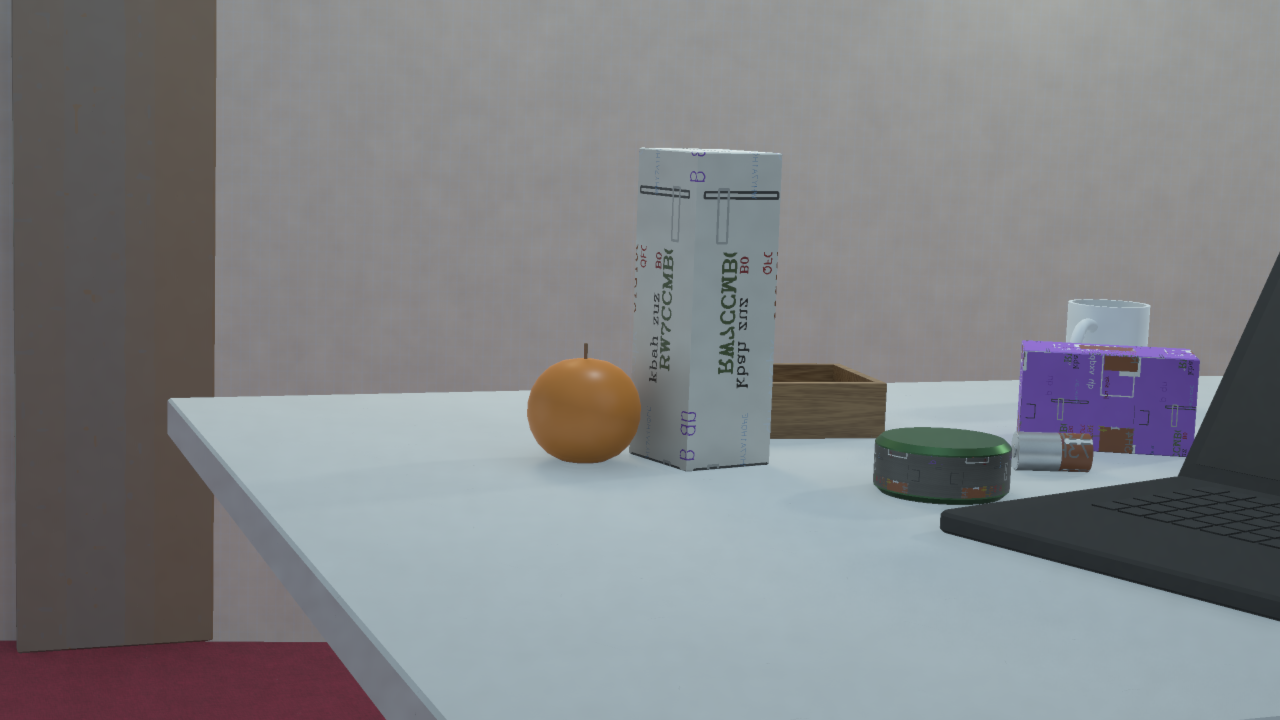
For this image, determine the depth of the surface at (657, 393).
The camera is 4.3 feet from the surface at (657, 393).

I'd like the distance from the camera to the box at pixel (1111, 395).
Its depth is about 4.6 feet.

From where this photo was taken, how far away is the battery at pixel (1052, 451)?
The battery at pixel (1052, 451) sits about 4.3 feet away.

